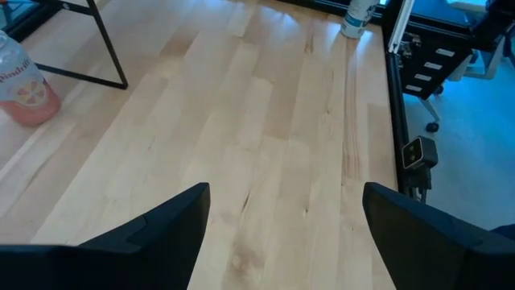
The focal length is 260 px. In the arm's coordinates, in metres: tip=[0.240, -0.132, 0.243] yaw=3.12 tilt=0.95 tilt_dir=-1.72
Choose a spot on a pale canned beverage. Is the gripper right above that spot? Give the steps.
Pale canned beverage: pixel (29, 99)
Where the gripper would land: (232, 278)
Gap right in the image: about -0.297 m
Gap up in the image: about 0.210 m
Image right, in the arm's axes = (cos(yaw), sin(yaw)) = (cos(3.12), sin(3.12)) = (-1.000, 0.022)
Image up, in the arm's axes = (-sin(yaw), cos(yaw)) = (-0.022, -1.000)
Move = gap right * image right + gap up * image up = -0.297 * (-1.000, 0.022) + 0.210 * (-0.022, -1.000) = (0.292, -0.217) m
Target = tip + move = (0.240, -0.132) + (0.292, -0.217) = (0.532, -0.349) m
Distance to move = sqrt(0.292^2 + (-0.217)^2) = 0.364 m
Lined up (within 0.02 m)? 0.364 >= 0.02, so no
